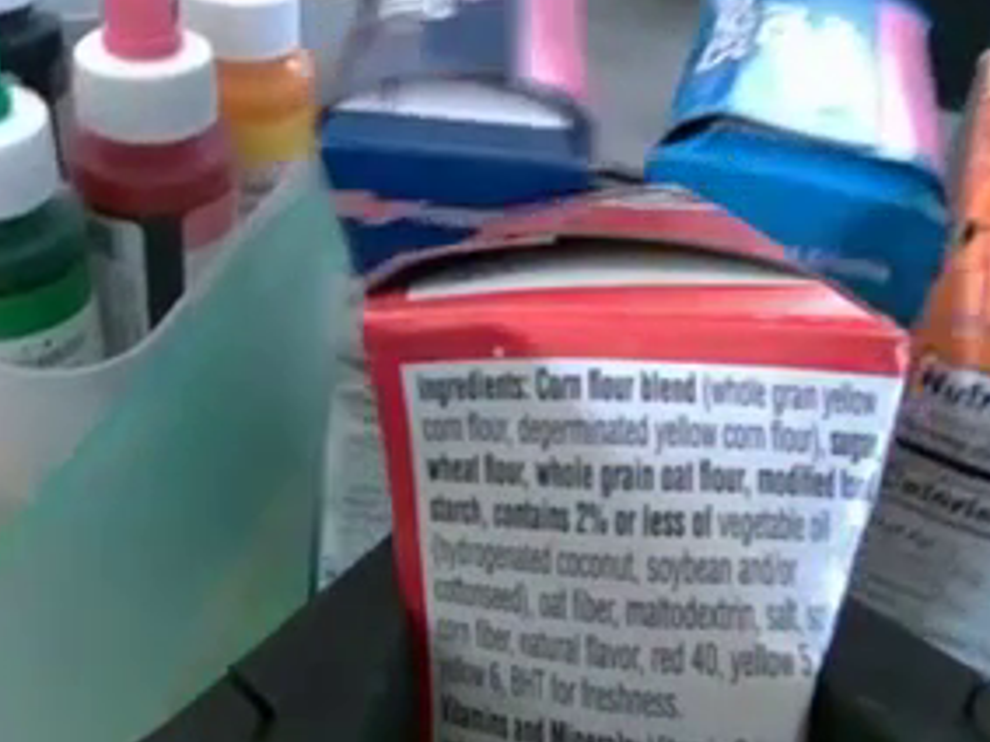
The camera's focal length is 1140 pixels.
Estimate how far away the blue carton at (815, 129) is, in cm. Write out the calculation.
True size ≈ 3.8 cm
Endpoints: (678, 84), (941, 171)
Size in the image = √((941 - 678)² + (171 - 84)²) = 277 px
Depth = focal length · true size / size in the image = 1140 · 3.8 / 277 = 15.6 cm
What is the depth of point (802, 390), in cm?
7.7
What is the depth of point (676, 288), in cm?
8.0
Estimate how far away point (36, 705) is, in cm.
17.6
